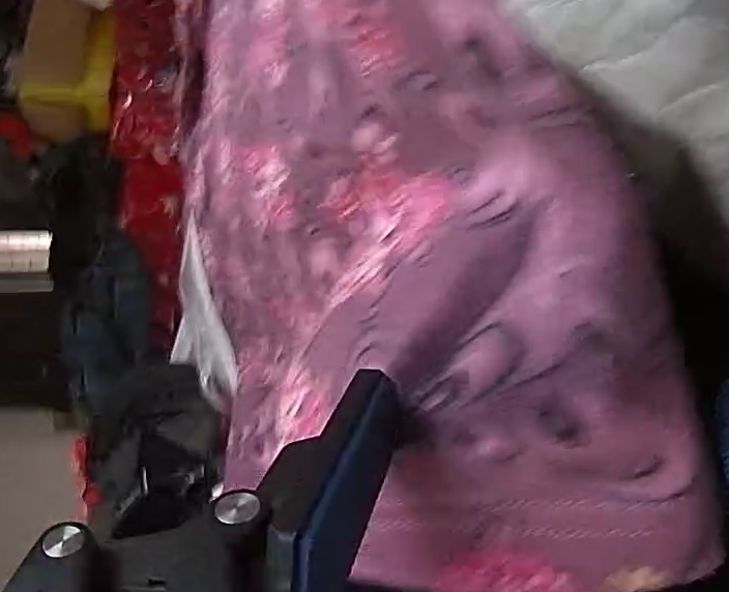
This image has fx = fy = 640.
Q1. Is the spot at pixel (172, 83) nearer than 48 cm to the camera or not? Reply YES or NO.
A1. NO

Q2. Does the spot at pixel (295, 562) or the spot at pixel (134, 465) sit farther from the camera?
A2. the spot at pixel (134, 465)

Q3. Tell me whether the spot at pixel (99, 415) is closer to the camera than the spot at pixel (726, 167). Reply YES or NO.
A3. NO

Q4. Does the spot at pixel (20, 406) fall at a range of less than 300 cm from the camera? Reply YES or NO.
A4. NO

Q5. Length of the straight line joining the spot at pixel (172, 83) and the spot at pixel (726, 167)?
A5. 123.5 cm

Q6. Can you tell if the spot at pixel (674, 26) is more than 3.3 cm away from the camera? Reply YES or NO.
A6. YES

Q7. Could you work out the distance between the spot at pixel (295, 562) and the spot at pixel (134, 465)?
A7. 51.7 cm

